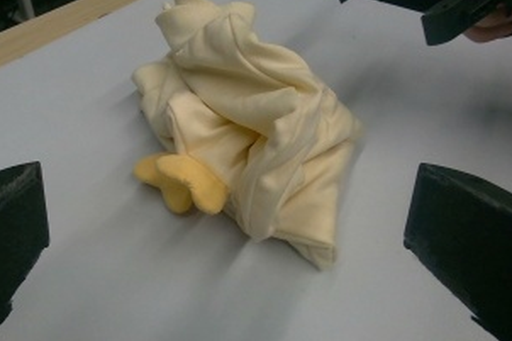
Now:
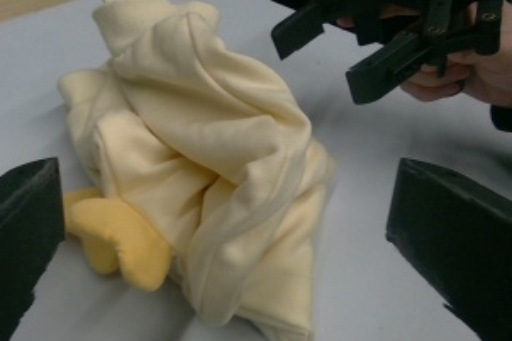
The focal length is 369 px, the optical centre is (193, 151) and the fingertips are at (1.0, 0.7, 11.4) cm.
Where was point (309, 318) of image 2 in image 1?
[333, 237]
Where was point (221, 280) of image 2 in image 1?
[261, 202]
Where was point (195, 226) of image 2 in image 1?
[243, 169]
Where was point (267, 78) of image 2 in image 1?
[290, 60]
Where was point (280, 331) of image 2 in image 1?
[311, 248]
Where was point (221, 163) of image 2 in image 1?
[258, 124]
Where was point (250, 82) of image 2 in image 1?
[277, 64]
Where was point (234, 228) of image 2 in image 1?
[267, 164]
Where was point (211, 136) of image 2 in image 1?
[250, 105]
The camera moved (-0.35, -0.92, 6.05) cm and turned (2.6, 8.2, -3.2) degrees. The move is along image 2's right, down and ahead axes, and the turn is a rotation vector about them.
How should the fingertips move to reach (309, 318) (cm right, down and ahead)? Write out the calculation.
Match in image 1: (333, 237)
Lens distortion: small
Corrected for the turn = (333, 237) rotated by (-2.6, -8.2, 3.2) degrees = (271, 257)
Shift in y = 257 - 318 = -61 px
Pixels from centre = 257 - 151 = 106 px
Depth = (focal length * move down - pixels from centre * move ahead) / shift = (369 * (-0.92) - 106 * 6.05) / (-61) = (-339.48 - 641.3) / (-61) = -980.78 / (-61) = 16.1 cm
Right of the camera = (x - centre x) * depth / focal length = (309 - 193) * 16.1 / 369 = 5.1 cm
Down from the camera = (y - centre y) * depth / focal length = (318 - 151) * 16.1 / 369 = 7.3 cm
Offset = (right, down, depth) - fingertips = (5.1, 7.3, 16.1) - (1.0, 0.7, 11.4) = (4.1, 6.6, 4.7) cm
Between the fingers? no
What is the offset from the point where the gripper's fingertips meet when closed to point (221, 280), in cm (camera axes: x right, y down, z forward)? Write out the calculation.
Match in image 1: (261, 202)
Lens distortion: small
Corrected for the turn = (261, 202) rotated by (-2.6, -8.2, 3.2) degrees = (204, 221)
Shift in y = 221 - 280 = -59 px
Pixels from centre = 221 - 151 = 70 px
Depth = (focal length * move down - pixels from centre * move ahead) / shift = (369 * (-0.92) - 70 * 6.05) / (-59) = (-339.48 - 423.5) / (-59) = -762.98 / (-59) = 12.9 cm
Right of the camera = (x - centre x) * depth / focal length = (221 - 193) * 12.9 / 369 = 1.0 cm
Down from the camera = (y - centre y) * depth / focal length = (280 - 151) * 12.9 / 369 = 4.5 cm
Offset = (right, down, depth) - fingertips = (1.0, 4.5, 12.9) - (1.0, 0.7, 11.4) = (0.0, 3.8, 1.5) cm
Between the fingers? no
